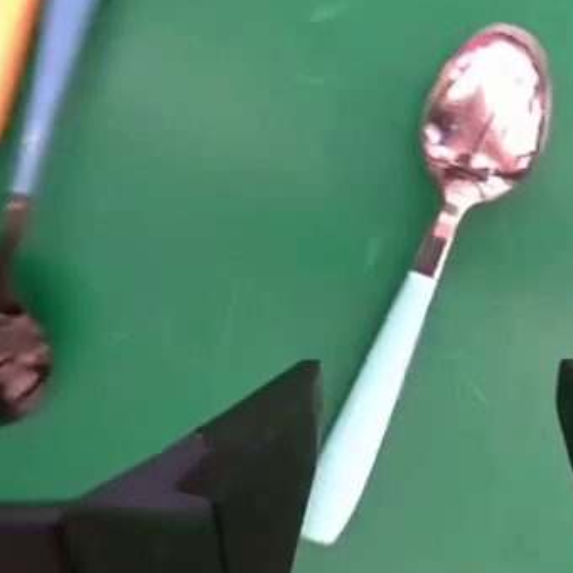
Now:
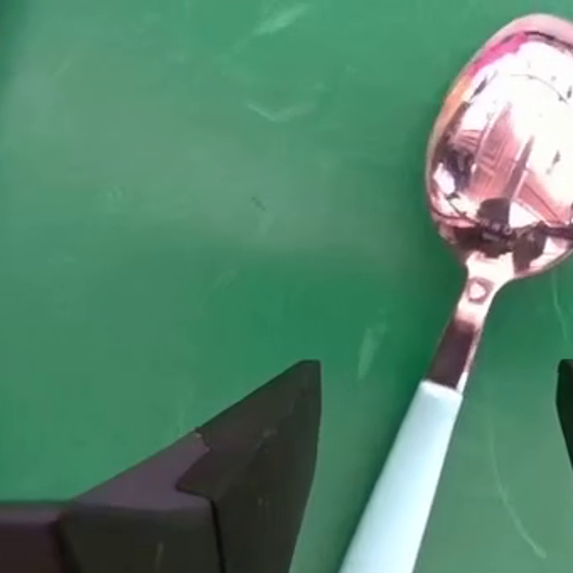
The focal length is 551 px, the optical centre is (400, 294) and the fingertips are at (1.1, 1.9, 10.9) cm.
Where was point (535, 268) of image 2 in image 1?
[490, 197]
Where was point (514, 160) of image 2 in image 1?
[482, 124]
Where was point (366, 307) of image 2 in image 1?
[373, 219]
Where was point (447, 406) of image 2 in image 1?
[424, 291]
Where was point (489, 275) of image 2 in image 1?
[459, 202]
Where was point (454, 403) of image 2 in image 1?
[430, 288]
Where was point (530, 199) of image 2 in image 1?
[490, 151]
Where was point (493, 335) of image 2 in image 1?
[459, 242]
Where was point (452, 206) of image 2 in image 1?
[437, 152]
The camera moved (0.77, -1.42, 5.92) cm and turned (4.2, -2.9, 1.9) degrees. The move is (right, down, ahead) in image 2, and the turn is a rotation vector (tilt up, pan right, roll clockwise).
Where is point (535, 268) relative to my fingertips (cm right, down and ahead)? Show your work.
Same point in image 1: (490, 197)
Lens distortion: small
Without the rotation = (490, 197) rotated by (-4.2, 2.9, -1.9) degrees = (515, 234)
Shift in y = 234 - 268 = -34 px
Pixels from centre = 234 - 294 = -60 px
Depth = (focal length * move down - pixels from centre * move ahead) / shift = (551 * (-1.42) - (-60) * 5.92) / (-34) = (-782.42 - (-355.2)) / (-34) = -427.22 / (-34) = 12.6 cm
Right of the camera = (x - centre x) * depth / focal length = (535 - 400) * 12.6 / 551 = 3.1 cm
Down from the camera = (y - centre y) * depth / focal length = (268 - 294) * 12.6 / 551 = -0.6 cm
Offset = (right, down, depth) - fingertips = (3.1, -0.6, 12.6) - (1.1, 1.9, 10.9) = (2.0, -2.5, 1.7) cm
Between the fingers? no
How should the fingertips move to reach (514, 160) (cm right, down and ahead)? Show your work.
Same point in image 1: (482, 124)
Lens distortion: small, but the point shifts too little to triangulate reliably
Estimated depth ≈ 11.0 cm
Right of the camera = (x - centre x) * depth / focal length = (514 - 400) * 11.0 / 551 = 2.3 cm
Down from the camera = (y - centre y) * depth / focal length = (160 - 294) * 11.0 / 551 = -2.7 cm
Offset = (right, down, depth) - fingertips = (2.3, -2.7, 11.0) - (1.1, 1.9, 10.9) = (1.2, -4.6, 0.1) cm
Between the fingers? no
